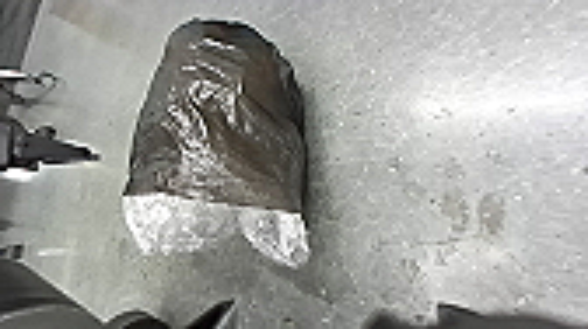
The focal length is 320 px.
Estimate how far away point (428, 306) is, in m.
0.383
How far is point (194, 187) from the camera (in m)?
0.384
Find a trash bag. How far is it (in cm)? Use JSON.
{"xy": [215, 187], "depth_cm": 38.5}
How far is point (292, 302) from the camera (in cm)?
49.4
